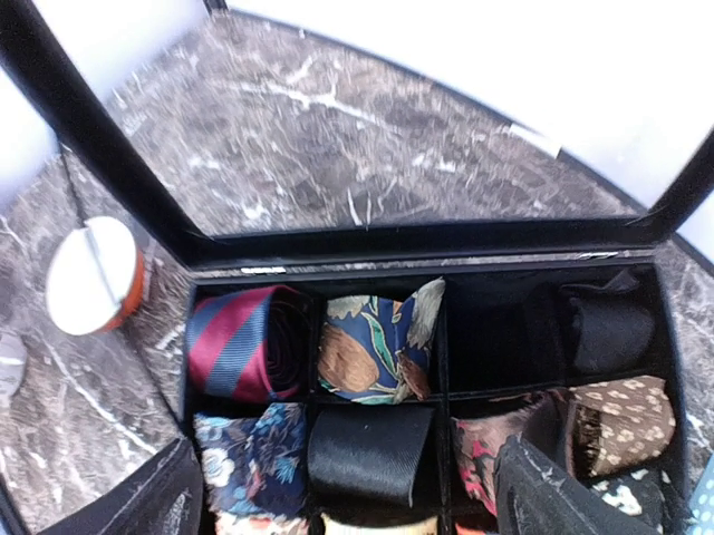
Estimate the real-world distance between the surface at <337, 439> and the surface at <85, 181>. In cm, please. ~47.1 centimetres
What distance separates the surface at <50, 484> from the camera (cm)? About 28.3 centimetres.
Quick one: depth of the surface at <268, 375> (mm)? It's about 218 millimetres away.
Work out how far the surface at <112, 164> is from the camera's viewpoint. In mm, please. Looks like 163 millimetres.
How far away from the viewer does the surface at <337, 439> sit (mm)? Roughly 214 millimetres from the viewpoint.
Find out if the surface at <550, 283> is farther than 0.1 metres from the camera Yep.
